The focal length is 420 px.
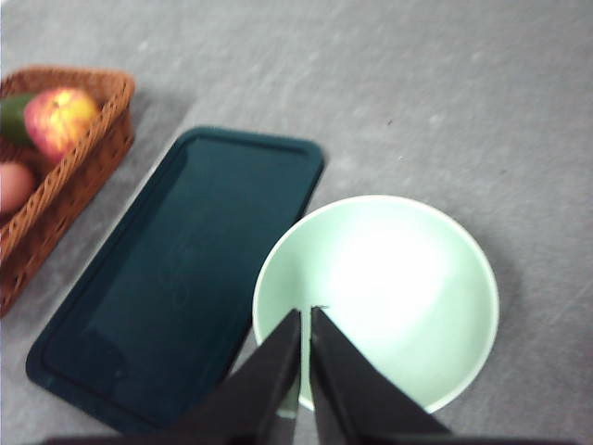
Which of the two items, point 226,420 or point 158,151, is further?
point 158,151

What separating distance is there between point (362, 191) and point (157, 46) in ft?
1.240

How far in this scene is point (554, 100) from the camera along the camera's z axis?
349mm

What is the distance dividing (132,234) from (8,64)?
46.7cm

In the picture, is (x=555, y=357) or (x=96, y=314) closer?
(x=555, y=357)

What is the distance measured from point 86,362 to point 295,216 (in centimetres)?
19.3

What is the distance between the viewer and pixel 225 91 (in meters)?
0.465

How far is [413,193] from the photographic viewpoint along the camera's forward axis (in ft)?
1.096

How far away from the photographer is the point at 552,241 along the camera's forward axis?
286 millimetres

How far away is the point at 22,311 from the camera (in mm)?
365

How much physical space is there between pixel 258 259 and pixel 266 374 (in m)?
0.248

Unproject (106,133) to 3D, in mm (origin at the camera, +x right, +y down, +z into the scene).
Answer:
(-183, -81, 388)

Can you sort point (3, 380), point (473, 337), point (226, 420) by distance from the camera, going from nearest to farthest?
point (226, 420) → point (473, 337) → point (3, 380)

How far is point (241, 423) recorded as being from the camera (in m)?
0.069

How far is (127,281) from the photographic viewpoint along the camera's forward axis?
0.349 m

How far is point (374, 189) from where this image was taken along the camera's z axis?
345mm

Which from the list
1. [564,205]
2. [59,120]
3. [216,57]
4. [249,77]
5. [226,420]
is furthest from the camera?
[216,57]

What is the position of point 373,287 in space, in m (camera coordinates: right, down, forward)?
(0.050, 0.048, 0.302)

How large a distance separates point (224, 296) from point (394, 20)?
1.142ft

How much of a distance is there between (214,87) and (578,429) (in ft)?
1.445

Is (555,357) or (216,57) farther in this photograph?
(216,57)

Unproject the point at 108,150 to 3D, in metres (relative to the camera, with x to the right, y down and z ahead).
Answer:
(-0.193, -0.070, 0.415)

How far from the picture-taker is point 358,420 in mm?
70
